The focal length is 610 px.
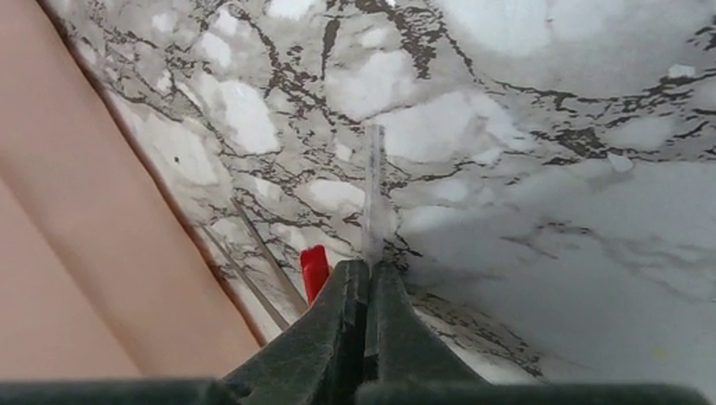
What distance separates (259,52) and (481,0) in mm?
61

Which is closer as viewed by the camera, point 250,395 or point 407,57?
point 250,395

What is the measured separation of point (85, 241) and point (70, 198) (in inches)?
0.55

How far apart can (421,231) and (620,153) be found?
5.2cm

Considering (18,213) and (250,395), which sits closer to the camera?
(250,395)

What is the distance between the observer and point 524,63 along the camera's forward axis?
0.093 meters

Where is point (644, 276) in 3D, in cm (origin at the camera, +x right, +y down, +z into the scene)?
(4.8, 1.2, 9.9)

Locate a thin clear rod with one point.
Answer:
(371,189)

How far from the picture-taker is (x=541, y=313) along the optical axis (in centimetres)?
12.1

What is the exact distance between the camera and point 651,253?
0.096m

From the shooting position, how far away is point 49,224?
0.605 feet

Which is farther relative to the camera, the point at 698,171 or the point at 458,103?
the point at 458,103

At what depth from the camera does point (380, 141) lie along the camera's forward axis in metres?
0.126

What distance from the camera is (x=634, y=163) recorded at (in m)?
0.089

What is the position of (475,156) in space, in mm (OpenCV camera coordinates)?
(22, -8, 110)

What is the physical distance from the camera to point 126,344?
0.631ft

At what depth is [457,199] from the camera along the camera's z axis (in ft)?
0.393

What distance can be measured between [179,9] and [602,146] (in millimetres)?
108
